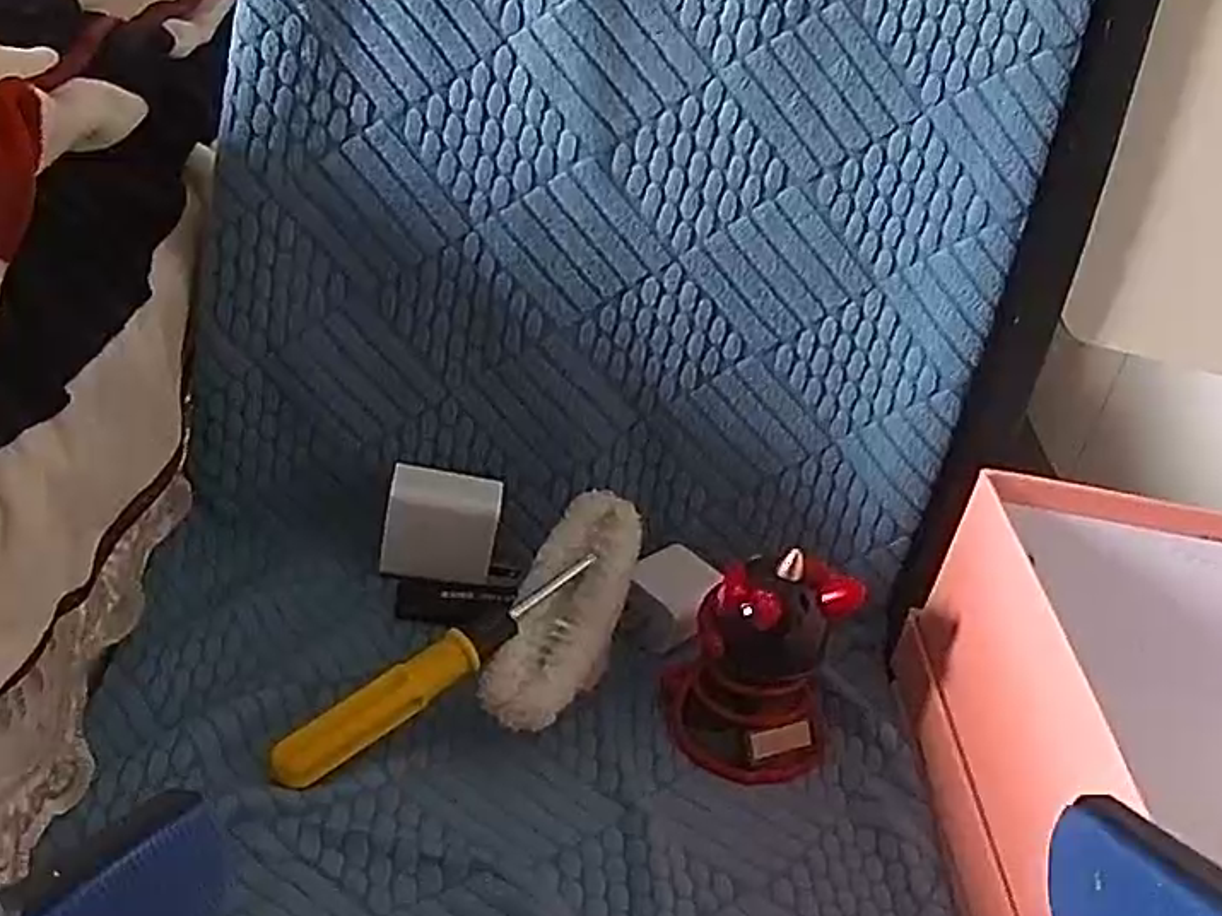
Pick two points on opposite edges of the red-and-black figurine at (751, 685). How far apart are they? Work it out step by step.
True size ≈ 10.2 cm
Endpoints: (726, 779), (788, 554)
Apparent size = sqrt((788 - 726)^2 + (779 - 554)^2) = 233 px
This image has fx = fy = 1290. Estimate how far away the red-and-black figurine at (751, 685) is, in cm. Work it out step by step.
Depth = focal length * true size / apparent size = 1290 * 10.2 / 233 = 56.5 cm
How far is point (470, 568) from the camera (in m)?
0.599
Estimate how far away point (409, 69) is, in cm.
51.0
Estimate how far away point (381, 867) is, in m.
0.458
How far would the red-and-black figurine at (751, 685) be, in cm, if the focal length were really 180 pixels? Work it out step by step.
Depth = focal length * true size / apparent size = 180 * 10.2 / 233 = 7.9 cm
